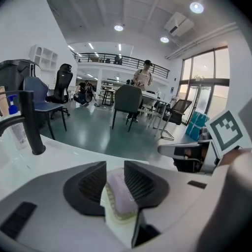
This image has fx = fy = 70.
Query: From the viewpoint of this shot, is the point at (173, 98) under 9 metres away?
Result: yep
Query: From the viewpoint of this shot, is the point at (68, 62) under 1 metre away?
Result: nope
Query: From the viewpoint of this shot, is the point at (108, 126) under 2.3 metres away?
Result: yep
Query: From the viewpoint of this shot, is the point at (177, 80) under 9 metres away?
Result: yep
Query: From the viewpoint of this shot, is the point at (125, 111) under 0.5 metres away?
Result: nope
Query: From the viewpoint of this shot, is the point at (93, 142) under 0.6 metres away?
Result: nope
